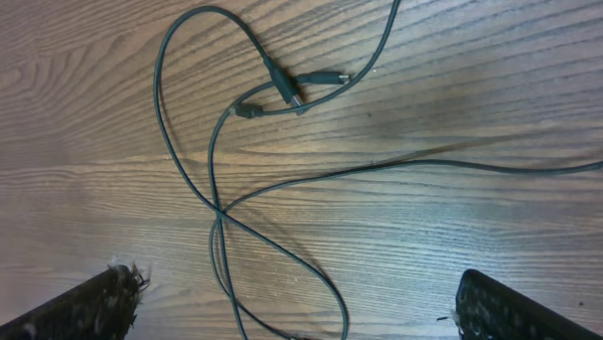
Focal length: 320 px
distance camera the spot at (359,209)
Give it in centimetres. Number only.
26.2

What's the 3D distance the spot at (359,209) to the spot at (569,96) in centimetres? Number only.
15.3

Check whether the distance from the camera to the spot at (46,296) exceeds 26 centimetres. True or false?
true

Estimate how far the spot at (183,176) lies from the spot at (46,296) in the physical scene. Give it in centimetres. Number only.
43.9

